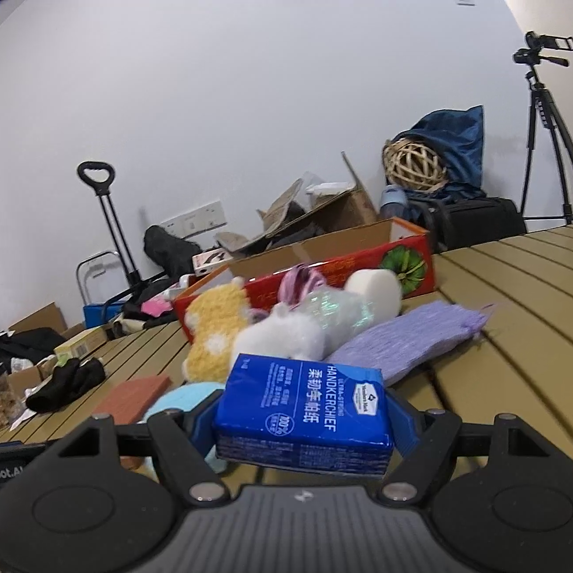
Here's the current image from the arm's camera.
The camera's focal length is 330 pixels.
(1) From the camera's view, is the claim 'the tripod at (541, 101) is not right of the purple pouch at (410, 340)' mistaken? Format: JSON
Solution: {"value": "yes"}
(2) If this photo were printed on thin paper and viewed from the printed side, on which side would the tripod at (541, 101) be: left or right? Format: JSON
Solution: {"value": "right"}
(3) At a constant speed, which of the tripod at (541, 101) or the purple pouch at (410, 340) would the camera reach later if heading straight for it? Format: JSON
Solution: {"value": "the tripod"}
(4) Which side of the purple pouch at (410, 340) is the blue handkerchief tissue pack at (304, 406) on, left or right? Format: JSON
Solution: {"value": "left"}
